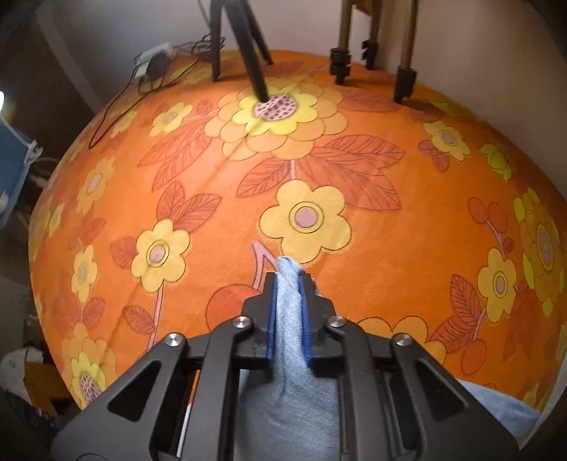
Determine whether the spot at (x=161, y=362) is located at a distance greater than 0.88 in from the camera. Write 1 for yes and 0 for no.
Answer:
1
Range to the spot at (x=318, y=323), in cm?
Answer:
About 8 cm from the camera.
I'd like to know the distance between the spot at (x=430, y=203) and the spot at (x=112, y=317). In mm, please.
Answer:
Straight line: 315 mm.
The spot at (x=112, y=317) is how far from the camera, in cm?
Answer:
That's 15 cm.
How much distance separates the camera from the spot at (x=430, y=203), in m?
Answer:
It's 0.16 m away.
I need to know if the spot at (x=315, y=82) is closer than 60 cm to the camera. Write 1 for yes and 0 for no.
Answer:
1
